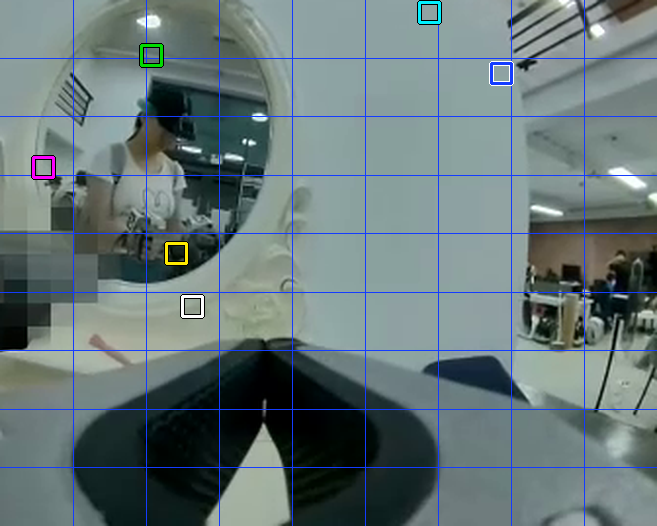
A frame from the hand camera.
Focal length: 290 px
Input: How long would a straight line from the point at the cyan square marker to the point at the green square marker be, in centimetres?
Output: 78.7
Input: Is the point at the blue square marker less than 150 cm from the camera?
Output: yes
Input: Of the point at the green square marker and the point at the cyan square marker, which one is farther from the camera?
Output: point at the cyan square marker
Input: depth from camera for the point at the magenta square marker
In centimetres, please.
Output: 38.1
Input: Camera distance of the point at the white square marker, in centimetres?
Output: 48.6
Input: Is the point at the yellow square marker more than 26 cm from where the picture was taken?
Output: yes
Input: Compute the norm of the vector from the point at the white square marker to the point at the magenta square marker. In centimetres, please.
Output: 40.4
